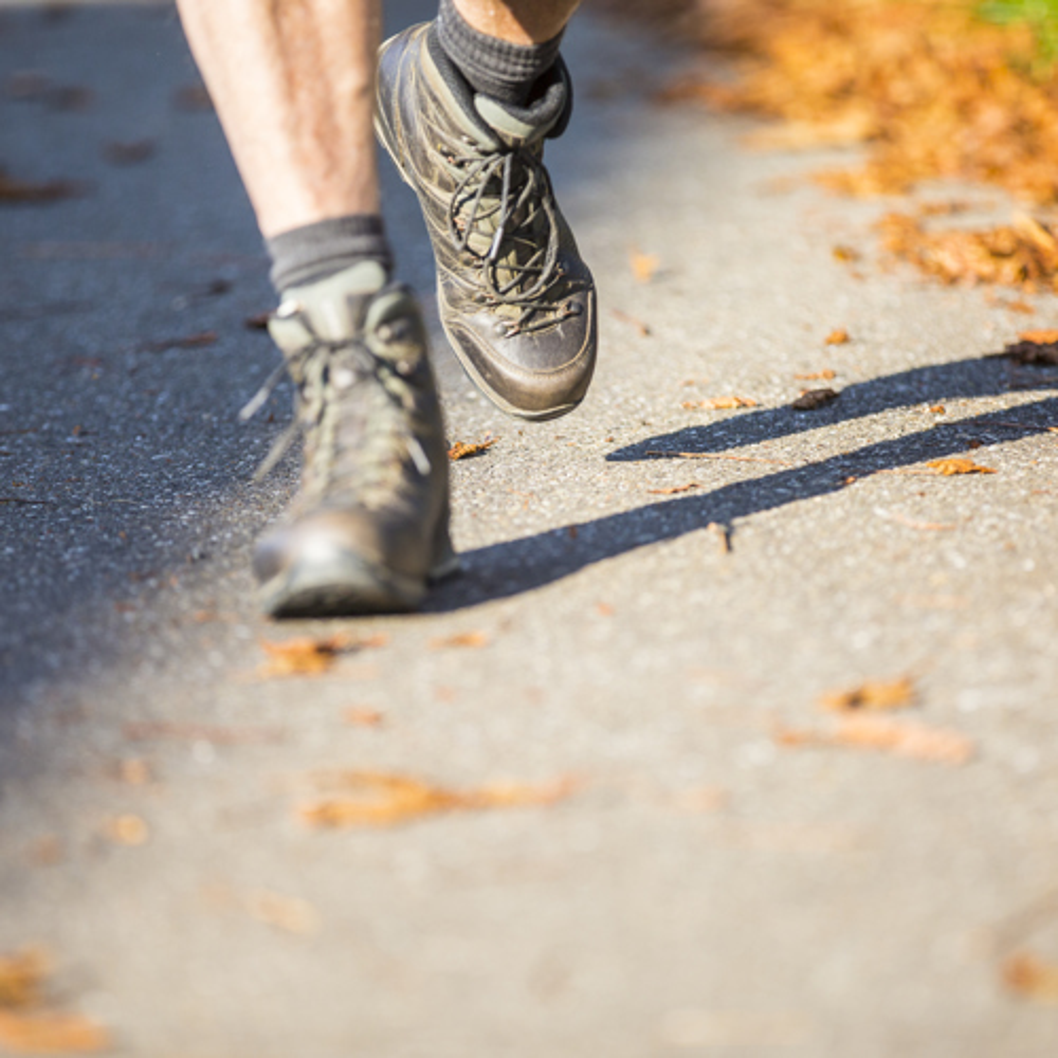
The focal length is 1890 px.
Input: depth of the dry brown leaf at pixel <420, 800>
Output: I'd say 101 centimeters.
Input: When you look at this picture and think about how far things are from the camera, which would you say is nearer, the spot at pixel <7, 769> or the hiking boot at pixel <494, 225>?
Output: The spot at pixel <7, 769>.
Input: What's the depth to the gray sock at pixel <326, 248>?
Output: 117 centimeters from the camera.
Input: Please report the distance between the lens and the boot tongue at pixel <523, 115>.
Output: The boot tongue at pixel <523, 115> sits about 134 centimeters away.
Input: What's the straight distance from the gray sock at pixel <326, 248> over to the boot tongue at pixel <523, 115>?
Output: It comes to 24 centimeters.
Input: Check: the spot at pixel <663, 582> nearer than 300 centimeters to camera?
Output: yes
